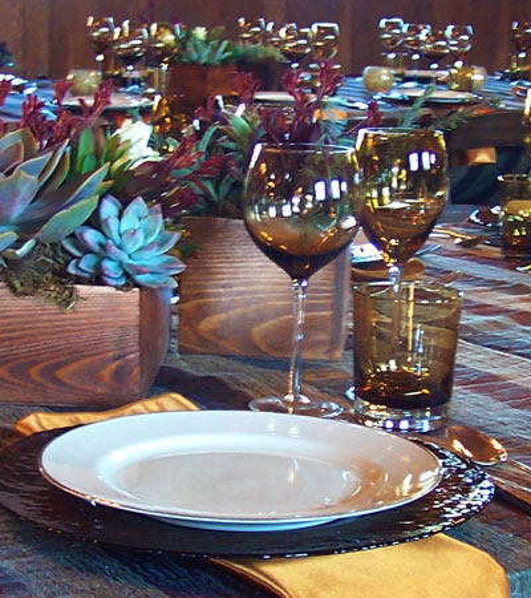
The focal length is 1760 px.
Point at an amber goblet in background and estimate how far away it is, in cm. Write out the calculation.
Pixel: (400, 190)
Endpoints: (396, 285), (404, 129)
Size in pixels = sqrt((404 - 396)^2 + (285 - 129)^2) = 156 px
Real size ≈ 13.0 cm
Depth = focal length * real size / size in pixels = 1760 * 13.0 / 156 = 146.7 cm
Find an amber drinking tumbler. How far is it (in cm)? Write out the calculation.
Pixel: (404, 354)
Endpoints: (398, 429), (409, 282)
Size in pixels = sqrt((409 - 398)^2 + (429 - 282)^2) = 147 px
Real size ≈ 11.6 cm
Depth = focal length * real size / size in pixels = 1760 * 11.6 / 147 = 138.9 cm
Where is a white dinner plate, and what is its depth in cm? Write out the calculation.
Pixel: (240, 467)
Endpoints: (41, 463), (440, 475)
Size in pixels = sqrt((440 - 41)^2 + (475 - 463)^2) = 399 px
Real size ≈ 26.8 cm
Depth = focal length * real size / size in pixels = 1760 * 26.8 / 399 = 118.2 cm
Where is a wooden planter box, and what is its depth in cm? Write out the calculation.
Pixel: (255, 299)
Endpoints: (181, 275), (345, 330)
Size in pixels = sqrt((345 - 181)^2 + (330 - 275)^2) = 173 px
Real size ≈ 15.6 cm
Depth = focal length * real size / size in pixels = 1760 * 15.6 / 173 = 158.7 cm
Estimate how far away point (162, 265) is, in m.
1.415
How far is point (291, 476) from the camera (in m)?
1.187
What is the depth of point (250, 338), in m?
1.583
